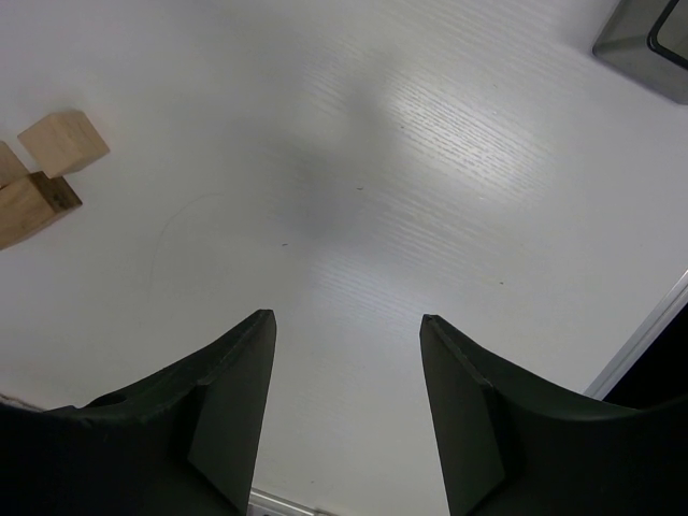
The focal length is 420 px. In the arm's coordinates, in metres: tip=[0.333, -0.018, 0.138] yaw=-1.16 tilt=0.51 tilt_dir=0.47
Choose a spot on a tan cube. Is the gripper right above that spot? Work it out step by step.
Tan cube: at (62, 142)
Where the gripper would land: (353, 218)
Error right in the image ≈ -0.176 m
Error up in the image ≈ 0.055 m
Image right, in the arm's axes = (cos(yaw), sin(yaw)) = (cos(-1.16), sin(-1.16)) = (0.399, -0.917)
Image up, in the arm's axes = (-sin(yaw), cos(yaw)) = (0.917, 0.399)
Move = error right × image right + error up × image up = -0.176 × (0.399, -0.917) + 0.055 × (0.917, 0.399) = (-0.020, 0.183) m
Target = tip + move = (0.333, -0.018) + (-0.020, 0.183) = (0.313, 0.165) m
Length of the move = √((-0.020)² + 0.183²) = 0.184 m
Lined up (within 0.02 m)? 0.184 ≥ 0.02, so no
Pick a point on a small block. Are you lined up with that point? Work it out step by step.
Small block: at (34, 201)
Where the gripper would land: (353, 218)
Error right in the image ≈ -0.205 m
Error up in the image ≈ 0.018 m
Image right, in the arm's axes = (cos(yaw), sin(yaw)) = (cos(-1.16), sin(-1.16)) = (0.399, -0.917)
Image up, in the arm's axes = (-sin(yaw), cos(yaw)) = (0.917, 0.399)
Move = error right × image right + error up × image up = -0.205 × (0.399, -0.917) + 0.018 × (0.917, 0.399) = (-0.065, 0.195) m
Target = tip + move = (0.333, -0.018) + (-0.065, 0.195) = (0.268, 0.177) m
Length of the move = √((-0.065)² + 0.195²) = 0.206 m
Lined up (within 0.02 m)? 0.206 ≥ 0.02, so no
